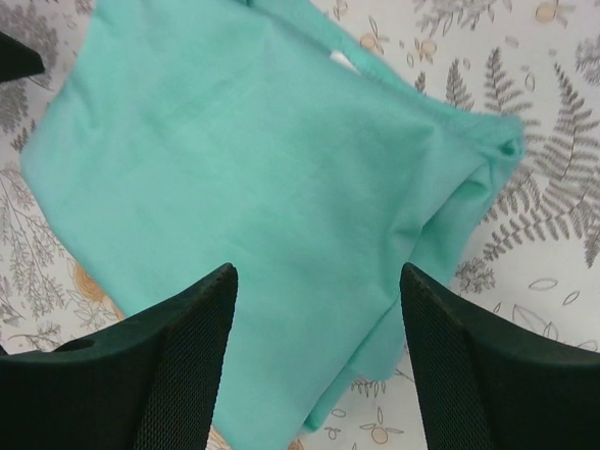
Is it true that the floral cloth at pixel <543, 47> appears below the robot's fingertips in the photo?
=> nope
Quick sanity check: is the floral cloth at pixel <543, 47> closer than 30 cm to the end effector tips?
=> yep
